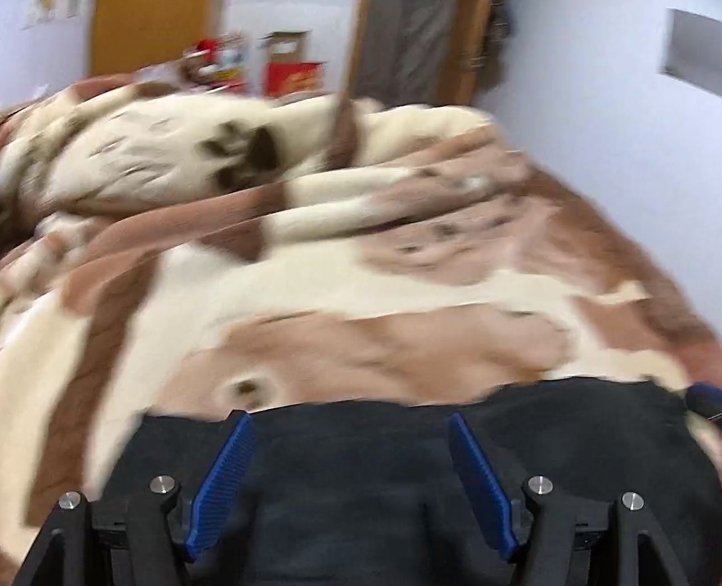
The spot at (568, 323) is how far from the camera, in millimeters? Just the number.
394

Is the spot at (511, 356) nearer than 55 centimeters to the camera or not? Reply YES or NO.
YES

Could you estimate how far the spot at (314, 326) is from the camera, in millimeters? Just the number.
329

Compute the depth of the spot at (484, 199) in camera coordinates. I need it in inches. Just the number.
23.0

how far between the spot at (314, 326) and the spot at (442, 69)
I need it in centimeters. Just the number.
305.3

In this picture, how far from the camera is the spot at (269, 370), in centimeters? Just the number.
28.6

